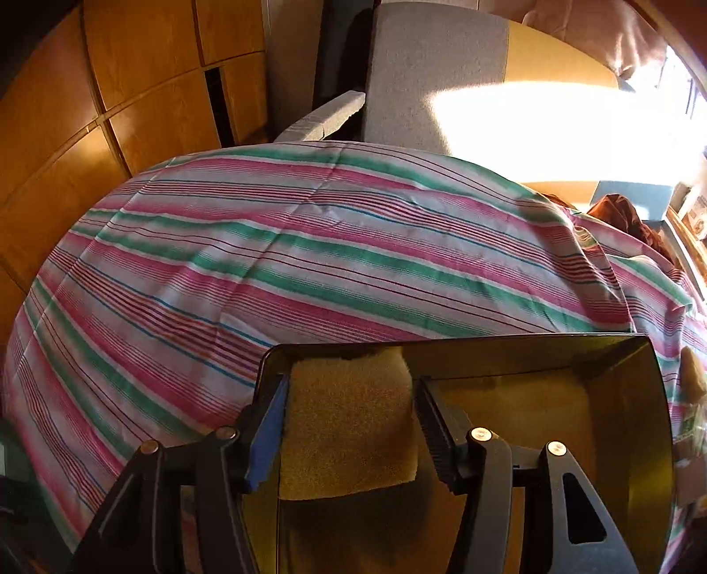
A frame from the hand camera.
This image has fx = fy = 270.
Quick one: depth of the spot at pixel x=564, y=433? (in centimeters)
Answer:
13.3 centimeters.
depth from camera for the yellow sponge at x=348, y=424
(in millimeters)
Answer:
105 millimeters.
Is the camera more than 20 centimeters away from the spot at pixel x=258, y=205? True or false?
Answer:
True.
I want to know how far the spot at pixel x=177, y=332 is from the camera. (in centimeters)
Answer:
18.4 centimeters.
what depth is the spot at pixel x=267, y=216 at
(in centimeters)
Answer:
25.1 centimeters.
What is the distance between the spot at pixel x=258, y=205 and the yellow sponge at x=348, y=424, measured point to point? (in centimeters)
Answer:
24.4 centimeters.
